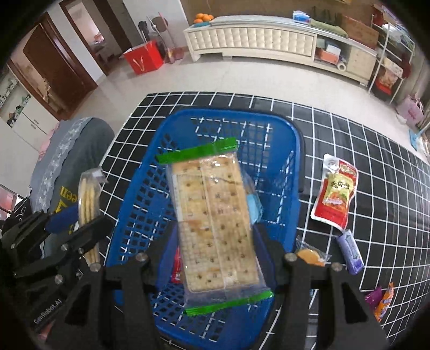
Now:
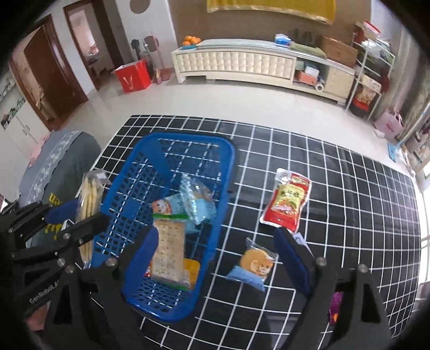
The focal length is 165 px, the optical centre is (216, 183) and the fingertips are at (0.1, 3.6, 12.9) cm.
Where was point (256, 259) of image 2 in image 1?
[308, 261]
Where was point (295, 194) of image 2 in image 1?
[345, 185]
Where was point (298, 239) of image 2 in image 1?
[349, 237]
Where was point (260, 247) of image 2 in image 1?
[310, 247]
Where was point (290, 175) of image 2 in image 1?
[338, 163]
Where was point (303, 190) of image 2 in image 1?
[352, 181]
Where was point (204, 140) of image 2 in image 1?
[245, 118]
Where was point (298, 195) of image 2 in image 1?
[348, 187]
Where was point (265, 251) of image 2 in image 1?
[316, 252]
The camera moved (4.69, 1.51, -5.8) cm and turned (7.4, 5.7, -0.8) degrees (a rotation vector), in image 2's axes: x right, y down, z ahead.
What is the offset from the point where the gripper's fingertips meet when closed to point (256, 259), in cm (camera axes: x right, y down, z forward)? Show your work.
In image 1: (308, 261)
Lens distortion: too large to triangulate
Depth by eye ≈ 24.6 cm
Right of the camera ≈ 6.8 cm
Down from the camera ≈ 12.6 cm
From the fingertips = (right, down, depth) - fingertips = (6.8, 12.6, 24.6) - (0.1, 3.6, 12.9) = (6.7, 9.0, 11.7) cm
Between the fingers? no
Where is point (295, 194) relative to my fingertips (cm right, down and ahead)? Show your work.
In image 1: (345, 185)
Lens distortion: too large to triangulate
Depth by eye ≈ 30.0 cm
Right of the camera ≈ 15.8 cm
Down from the camera ≈ 2.3 cm
From the fingertips = (right, down, depth) - fingertips = (15.8, 2.3, 30.0) - (0.1, 3.6, 12.9) = (15.7, -1.3, 17.1) cm
Between the fingers? no
